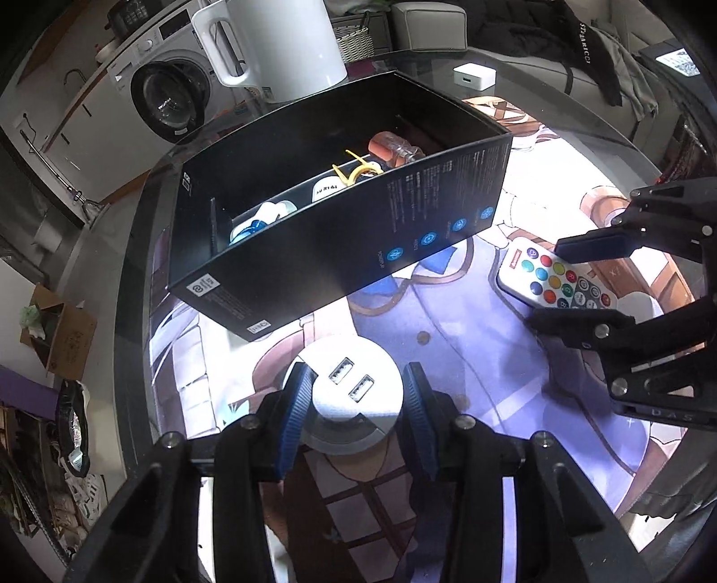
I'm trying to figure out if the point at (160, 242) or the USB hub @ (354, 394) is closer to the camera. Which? the USB hub @ (354, 394)
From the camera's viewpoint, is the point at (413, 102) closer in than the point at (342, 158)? yes
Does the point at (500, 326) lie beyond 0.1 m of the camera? yes
